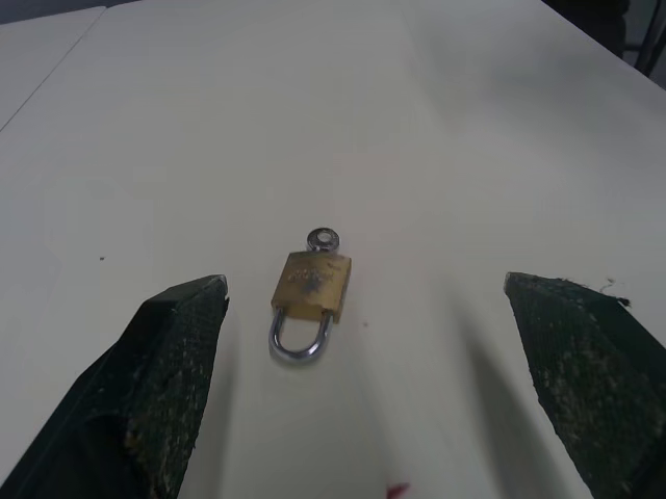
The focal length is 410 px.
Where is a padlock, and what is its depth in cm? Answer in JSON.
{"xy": [310, 290], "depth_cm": 13.5}
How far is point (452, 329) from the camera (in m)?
0.129
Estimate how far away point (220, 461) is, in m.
0.111
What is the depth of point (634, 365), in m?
0.060
